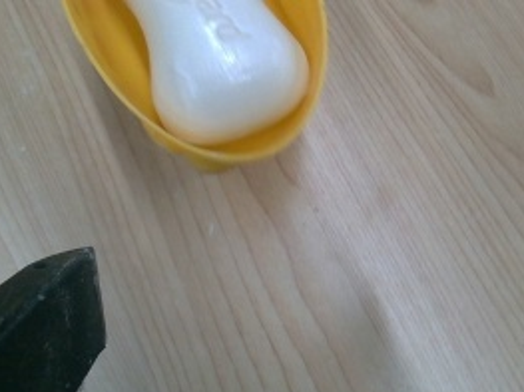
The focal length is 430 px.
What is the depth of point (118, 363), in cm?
16.8
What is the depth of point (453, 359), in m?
0.167
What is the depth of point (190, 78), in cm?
12.9
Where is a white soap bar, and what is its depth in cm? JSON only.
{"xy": [226, 54], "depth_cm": 12.9}
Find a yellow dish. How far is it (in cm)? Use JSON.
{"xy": [106, 26], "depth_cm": 14.8}
